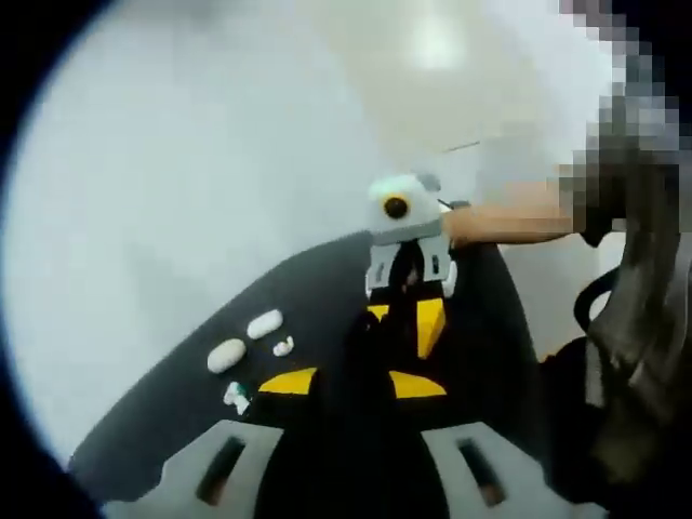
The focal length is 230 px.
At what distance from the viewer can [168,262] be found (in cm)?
49.0

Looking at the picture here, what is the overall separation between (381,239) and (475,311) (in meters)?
0.124

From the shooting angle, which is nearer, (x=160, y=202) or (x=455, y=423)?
(x=455, y=423)

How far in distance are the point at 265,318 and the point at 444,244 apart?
0.873 ft

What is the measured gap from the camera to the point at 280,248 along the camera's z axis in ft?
3.013

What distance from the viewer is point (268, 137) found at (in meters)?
0.757

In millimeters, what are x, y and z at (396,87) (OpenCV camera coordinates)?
(136, -566, 548)

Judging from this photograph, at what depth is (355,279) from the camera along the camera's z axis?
0.376 m

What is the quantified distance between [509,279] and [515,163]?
582mm

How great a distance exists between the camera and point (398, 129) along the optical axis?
2.028 feet

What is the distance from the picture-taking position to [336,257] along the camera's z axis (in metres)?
0.562

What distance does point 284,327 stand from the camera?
0.312 metres

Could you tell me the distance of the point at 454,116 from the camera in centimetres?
53.7

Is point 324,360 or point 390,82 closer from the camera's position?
point 324,360

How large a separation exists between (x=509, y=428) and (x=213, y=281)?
75.2 cm

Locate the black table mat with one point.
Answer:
(162, 416)

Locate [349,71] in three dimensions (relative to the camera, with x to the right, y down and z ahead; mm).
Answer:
(-11, -651, 559)

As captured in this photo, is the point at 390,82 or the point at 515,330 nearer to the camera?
the point at 515,330
